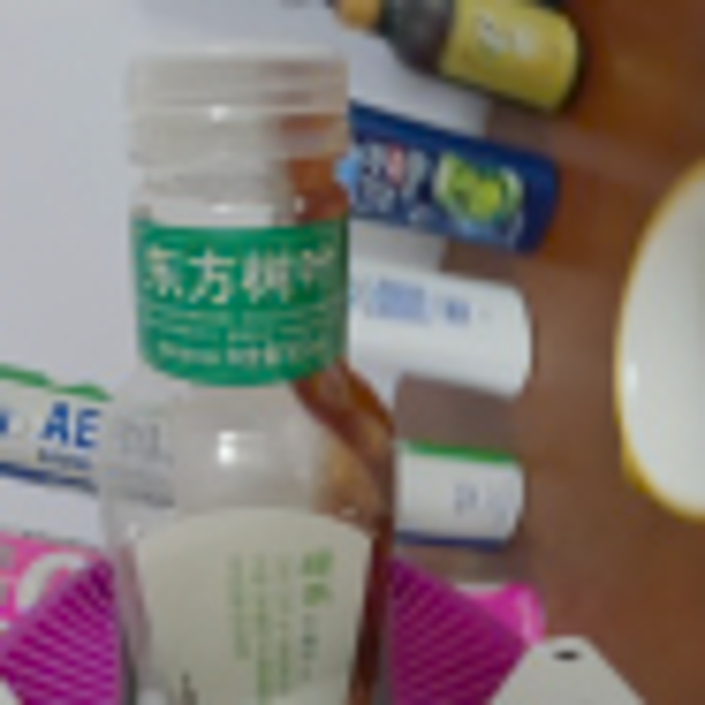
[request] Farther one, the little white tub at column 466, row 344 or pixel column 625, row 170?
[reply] That would be the little white tub at column 466, row 344.
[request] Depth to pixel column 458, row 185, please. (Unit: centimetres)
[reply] It's roughly 40.7 centimetres from the lens.
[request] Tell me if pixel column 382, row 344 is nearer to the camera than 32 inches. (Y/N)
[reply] Y.
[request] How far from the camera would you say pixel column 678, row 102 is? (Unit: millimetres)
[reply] Depth: 307 millimetres.
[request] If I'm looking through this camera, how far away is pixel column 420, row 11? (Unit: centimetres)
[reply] 36.7 centimetres or so.
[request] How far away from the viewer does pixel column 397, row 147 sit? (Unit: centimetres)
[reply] It's roughly 39.0 centimetres from the lens.
